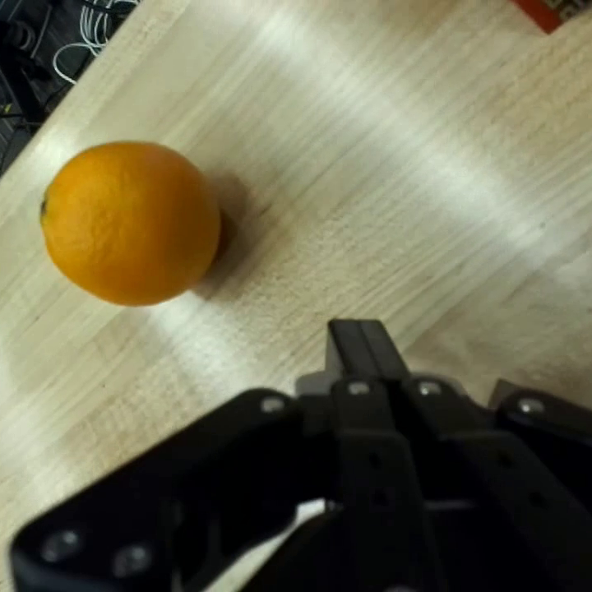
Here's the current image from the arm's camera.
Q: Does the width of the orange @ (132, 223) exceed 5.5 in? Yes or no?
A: No
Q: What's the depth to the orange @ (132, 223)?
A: 6.9 in
